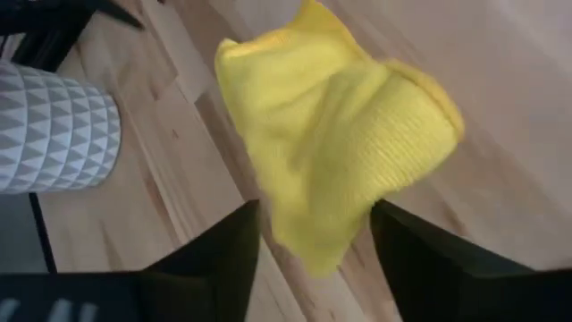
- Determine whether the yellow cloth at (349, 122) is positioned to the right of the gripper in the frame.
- Yes
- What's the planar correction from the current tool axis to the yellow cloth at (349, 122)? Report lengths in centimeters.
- Shift 1 centimeter right and 3 centimeters up.
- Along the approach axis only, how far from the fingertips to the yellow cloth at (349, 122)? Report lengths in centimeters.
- 2 centimeters more.
